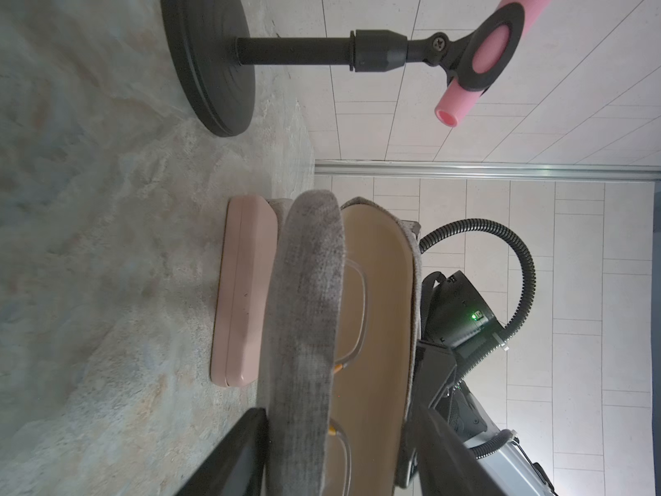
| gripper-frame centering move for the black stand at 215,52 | left 8.8 cm, up 12.2 cm |
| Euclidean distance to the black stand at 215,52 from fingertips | 22.6 cm |
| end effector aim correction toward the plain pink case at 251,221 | left 8.0 cm, up 0.8 cm |
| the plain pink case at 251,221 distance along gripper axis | 16.8 cm |
